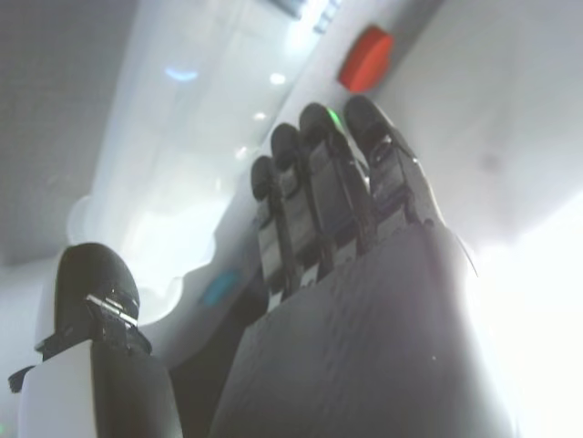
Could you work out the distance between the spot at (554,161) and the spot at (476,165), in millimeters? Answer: roughly 80 millimeters
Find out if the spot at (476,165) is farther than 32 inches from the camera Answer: No
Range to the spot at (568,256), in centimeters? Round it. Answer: The depth is 35 centimeters.
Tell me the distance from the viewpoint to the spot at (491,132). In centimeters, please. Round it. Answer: The spot at (491,132) sits about 36 centimeters away.
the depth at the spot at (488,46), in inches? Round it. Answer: Around 14 inches.
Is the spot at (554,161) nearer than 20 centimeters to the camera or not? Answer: No
